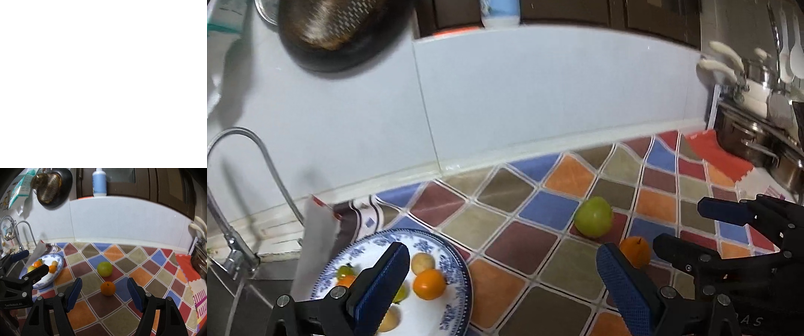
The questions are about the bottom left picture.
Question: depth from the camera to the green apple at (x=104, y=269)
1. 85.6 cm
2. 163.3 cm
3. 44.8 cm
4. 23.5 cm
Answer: 4. 23.5 cm

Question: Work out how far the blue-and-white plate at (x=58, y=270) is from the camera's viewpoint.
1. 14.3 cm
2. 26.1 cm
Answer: 2. 26.1 cm

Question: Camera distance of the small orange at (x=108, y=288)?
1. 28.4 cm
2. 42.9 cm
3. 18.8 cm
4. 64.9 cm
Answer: 3. 18.8 cm

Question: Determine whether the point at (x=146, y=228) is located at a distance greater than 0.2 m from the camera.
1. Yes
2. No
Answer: 1. Yes

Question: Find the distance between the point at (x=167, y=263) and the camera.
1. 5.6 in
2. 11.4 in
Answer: 2. 11.4 in

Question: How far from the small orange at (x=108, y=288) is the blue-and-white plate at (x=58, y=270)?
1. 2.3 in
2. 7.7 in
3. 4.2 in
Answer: 2. 7.7 in

